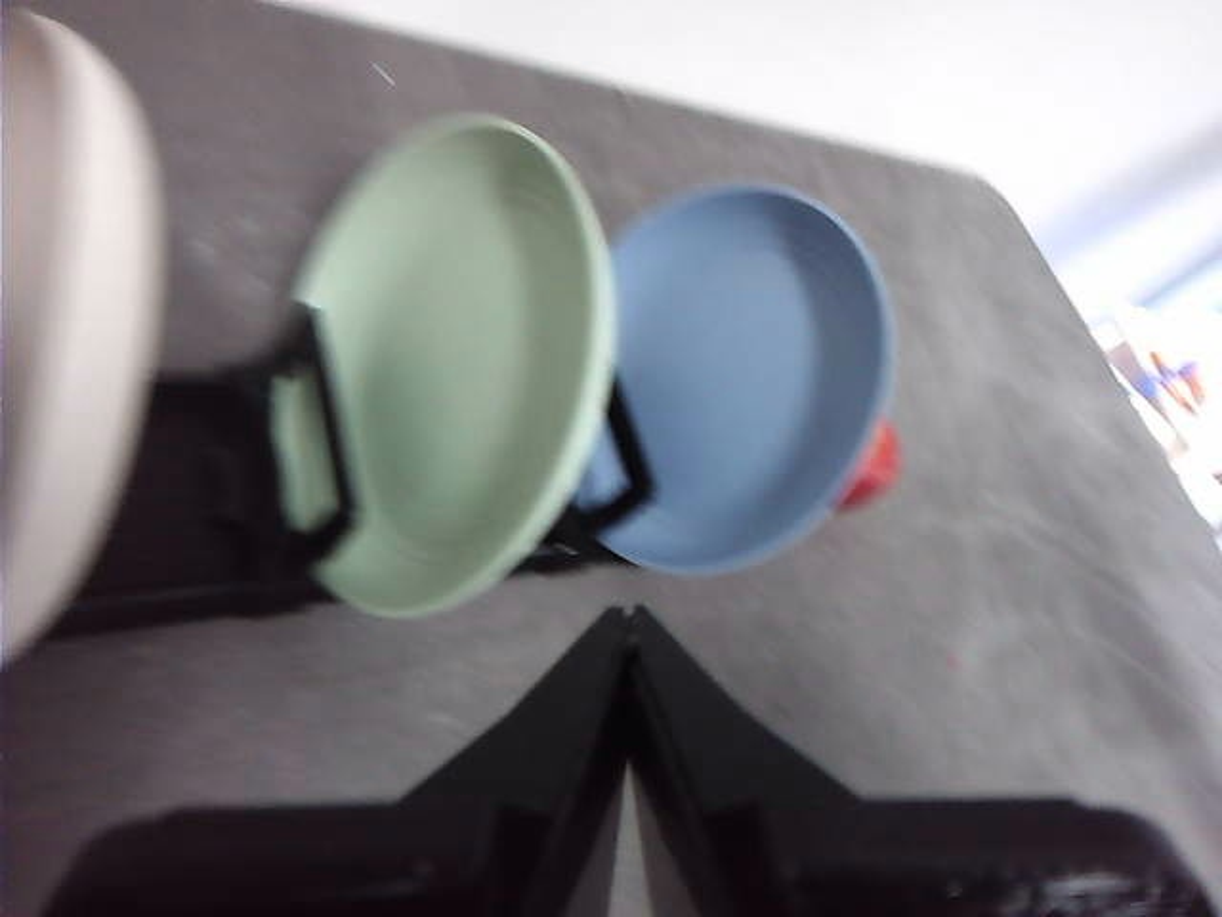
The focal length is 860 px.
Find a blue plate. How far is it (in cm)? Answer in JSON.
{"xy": [745, 373], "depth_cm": 45.1}
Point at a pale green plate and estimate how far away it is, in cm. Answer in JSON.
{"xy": [461, 352], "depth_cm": 36.1}
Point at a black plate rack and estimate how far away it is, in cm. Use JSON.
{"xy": [212, 480], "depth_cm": 38.3}
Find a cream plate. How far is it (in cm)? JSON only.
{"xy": [58, 325], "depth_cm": 19.4}
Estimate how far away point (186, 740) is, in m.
0.34
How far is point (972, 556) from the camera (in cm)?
64.1
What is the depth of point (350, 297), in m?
0.40
